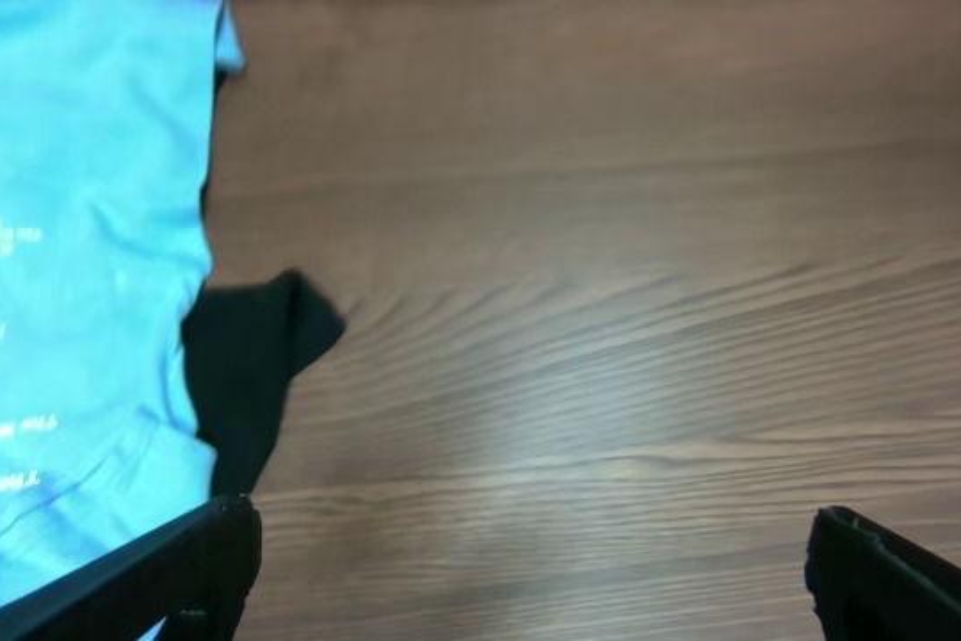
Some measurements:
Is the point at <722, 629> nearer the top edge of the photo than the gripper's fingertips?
no
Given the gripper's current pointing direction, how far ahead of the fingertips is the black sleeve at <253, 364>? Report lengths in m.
0.238
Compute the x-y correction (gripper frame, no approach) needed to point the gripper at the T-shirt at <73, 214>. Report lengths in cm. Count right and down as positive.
(-30.1, 2.8)
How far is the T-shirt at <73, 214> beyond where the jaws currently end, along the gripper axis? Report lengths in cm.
29.2
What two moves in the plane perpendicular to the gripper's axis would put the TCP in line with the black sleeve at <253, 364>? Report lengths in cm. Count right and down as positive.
(-17.6, 10.8)
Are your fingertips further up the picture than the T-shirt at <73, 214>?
no
